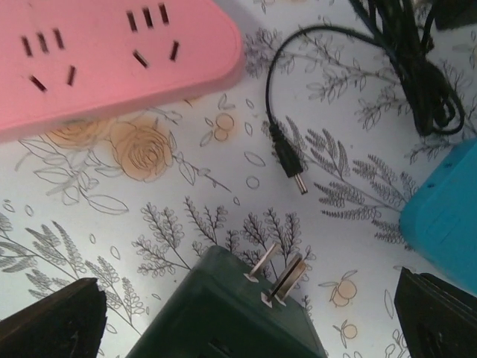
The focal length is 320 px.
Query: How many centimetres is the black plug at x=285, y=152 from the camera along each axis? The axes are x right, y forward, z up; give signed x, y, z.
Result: (1.6, 15.2, 1.4)
